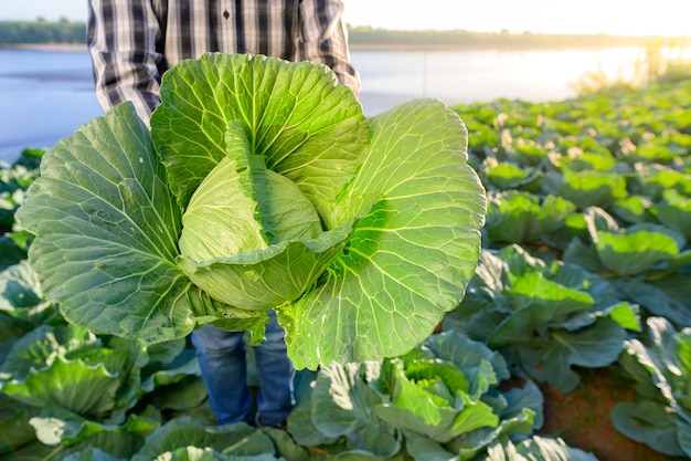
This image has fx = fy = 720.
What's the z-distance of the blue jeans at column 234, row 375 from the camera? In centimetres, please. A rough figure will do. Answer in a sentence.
The blue jeans at column 234, row 375 is at a depth of 266 cm.
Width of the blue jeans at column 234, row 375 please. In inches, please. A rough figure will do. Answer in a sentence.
The blue jeans at column 234, row 375 is approximately 15 in in width.
